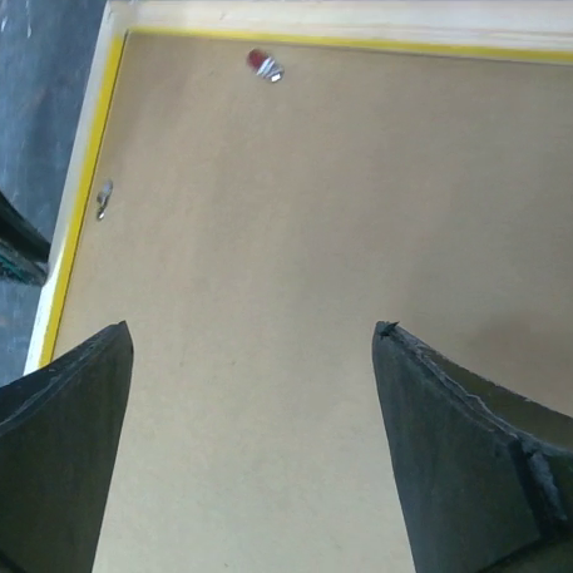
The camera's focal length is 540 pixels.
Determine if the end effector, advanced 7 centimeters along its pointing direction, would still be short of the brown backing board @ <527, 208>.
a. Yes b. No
b
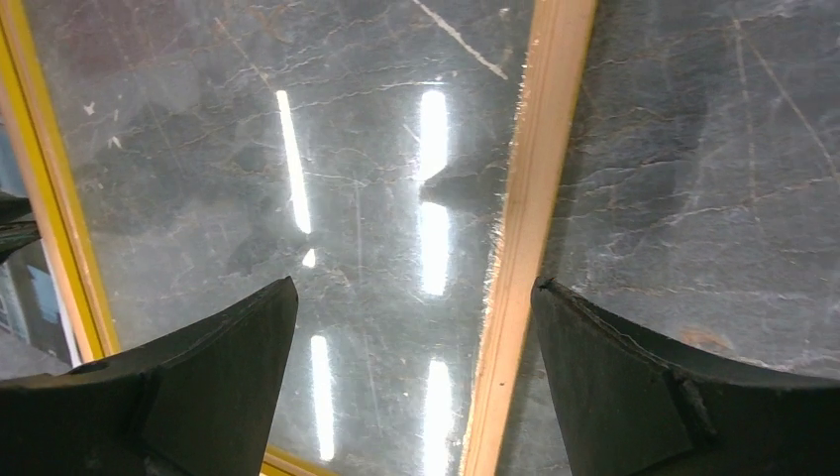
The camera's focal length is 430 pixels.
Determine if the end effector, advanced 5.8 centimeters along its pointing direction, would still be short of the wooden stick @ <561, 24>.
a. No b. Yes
b
